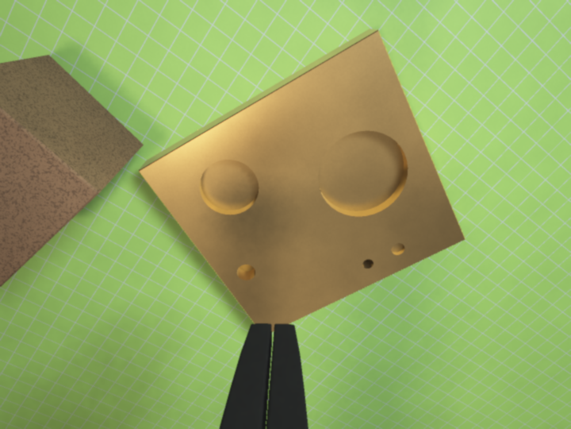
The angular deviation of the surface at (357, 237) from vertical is 90 degrees.
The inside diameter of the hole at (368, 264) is 0.7 centimeters.
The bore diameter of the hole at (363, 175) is 5.3 centimeters.
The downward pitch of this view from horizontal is 65 degrees.
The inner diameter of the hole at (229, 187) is 3.4 centimeters.
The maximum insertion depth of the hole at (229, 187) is 0.6 centimeters.
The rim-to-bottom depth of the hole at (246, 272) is 1.0 centimeters.
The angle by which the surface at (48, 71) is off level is 90 degrees.
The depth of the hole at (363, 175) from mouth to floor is 0.8 centimeters.
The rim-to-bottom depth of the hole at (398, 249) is 0.3 centimeters.
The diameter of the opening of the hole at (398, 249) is 0.9 centimeters.
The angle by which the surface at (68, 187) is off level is 0 degrees.
